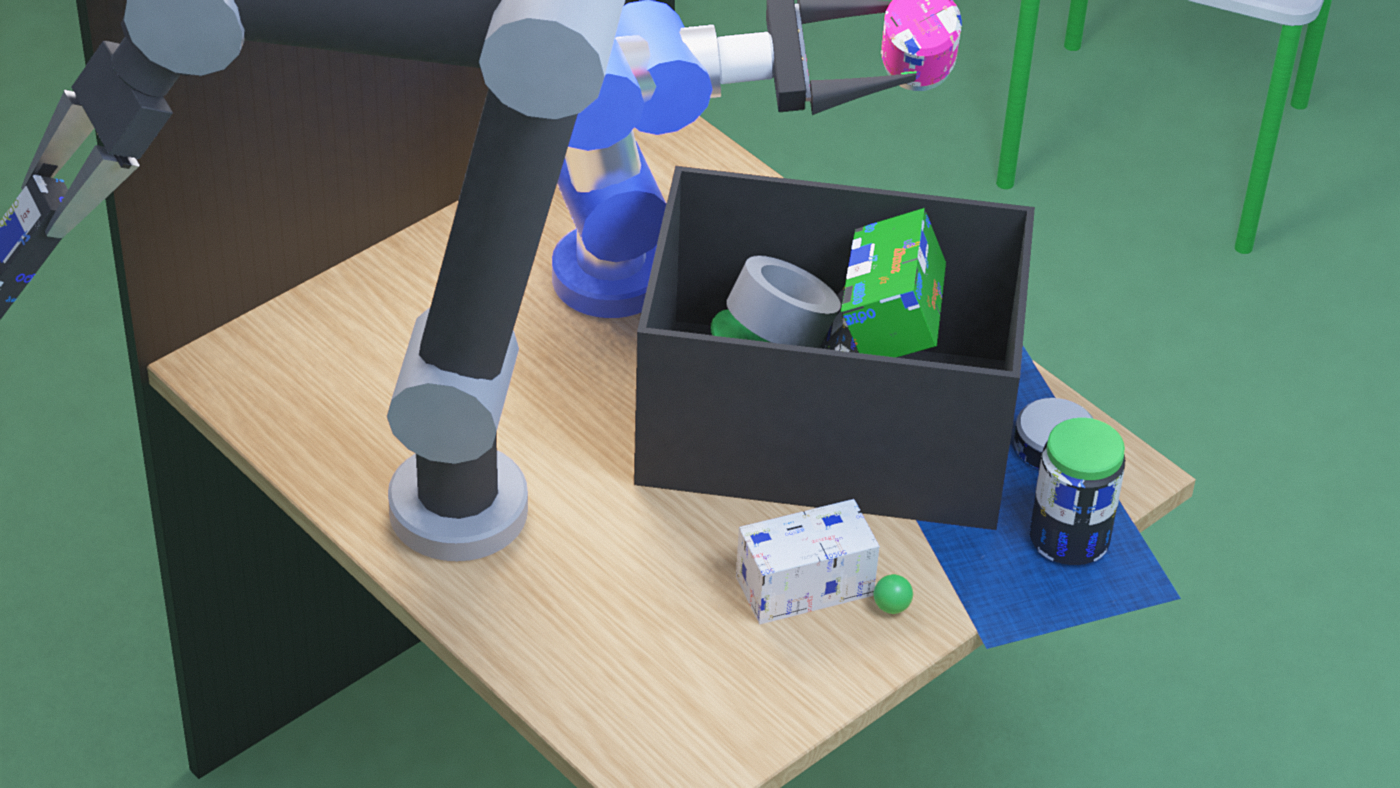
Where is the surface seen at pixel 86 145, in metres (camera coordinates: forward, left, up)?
(4.476, 0.953, 0.386)

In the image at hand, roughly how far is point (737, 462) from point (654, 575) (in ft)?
0.486

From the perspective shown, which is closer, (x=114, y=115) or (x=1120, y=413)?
(x=114, y=115)

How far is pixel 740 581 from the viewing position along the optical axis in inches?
114.50

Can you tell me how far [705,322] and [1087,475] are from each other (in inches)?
20.65

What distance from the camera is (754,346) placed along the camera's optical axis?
2.845 m

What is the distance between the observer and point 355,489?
9.814 feet

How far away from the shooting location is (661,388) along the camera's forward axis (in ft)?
9.526

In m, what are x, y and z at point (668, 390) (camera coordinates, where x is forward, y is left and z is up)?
(2.904, 0.032, 0.004)

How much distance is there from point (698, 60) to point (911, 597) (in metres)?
0.633

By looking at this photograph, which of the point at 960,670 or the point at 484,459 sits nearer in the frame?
the point at 484,459

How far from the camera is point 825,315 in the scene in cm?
299.9

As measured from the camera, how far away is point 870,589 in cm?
290.0

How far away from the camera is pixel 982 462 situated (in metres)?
2.913

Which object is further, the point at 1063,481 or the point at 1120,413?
the point at 1120,413

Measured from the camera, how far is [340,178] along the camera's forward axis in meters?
3.159

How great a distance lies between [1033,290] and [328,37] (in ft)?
6.356
